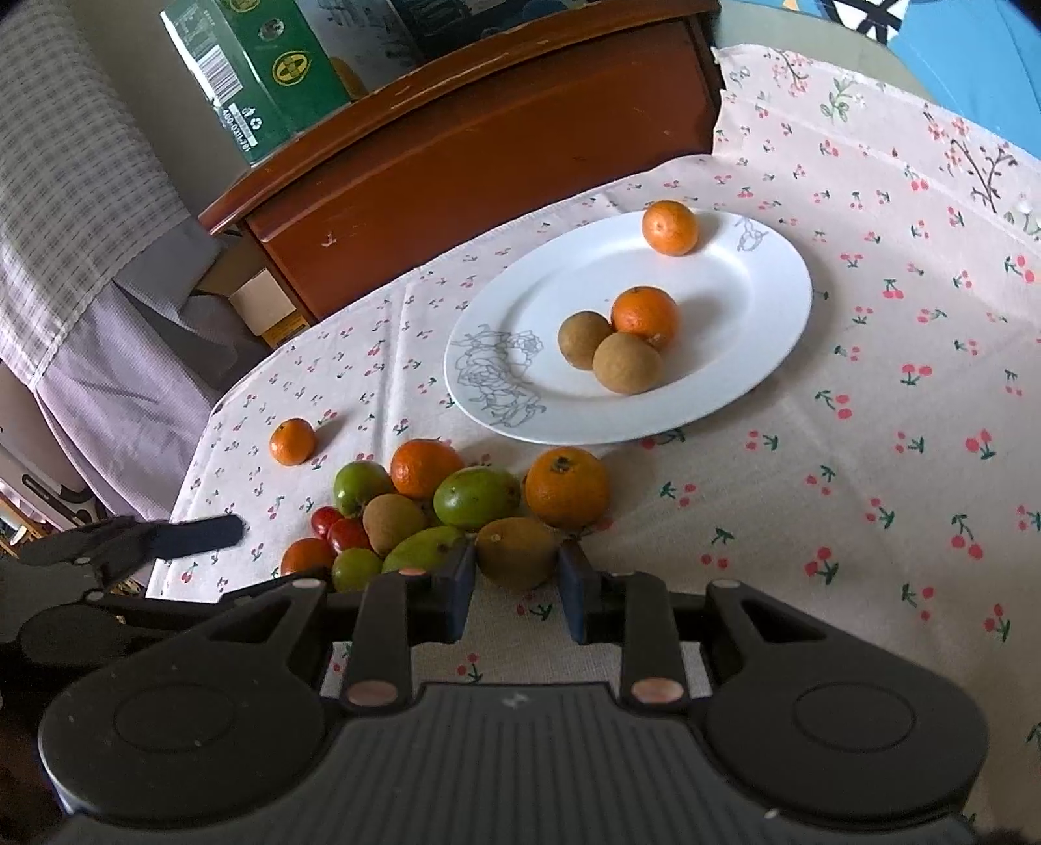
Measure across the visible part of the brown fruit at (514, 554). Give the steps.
True size: about 2.3 cm
Opposite edges: (506, 589), (523, 517)
Apparent size = sqrt((523 - 506)^2 + (589 - 517)^2) = 74 px
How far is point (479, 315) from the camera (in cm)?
29.8
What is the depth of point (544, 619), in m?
0.16
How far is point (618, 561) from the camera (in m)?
0.16
